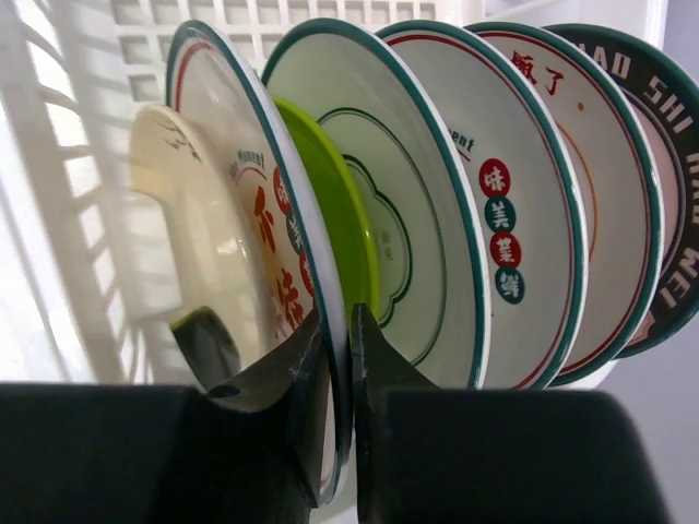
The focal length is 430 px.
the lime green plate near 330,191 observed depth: 0.175 m
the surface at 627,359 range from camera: 0.449 m
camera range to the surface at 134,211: 0.216 m
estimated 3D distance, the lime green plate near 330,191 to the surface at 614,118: 0.118 m
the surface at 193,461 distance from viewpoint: 0.039 m
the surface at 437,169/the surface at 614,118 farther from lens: The surface at 614,118
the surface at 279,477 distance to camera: 0.062 m
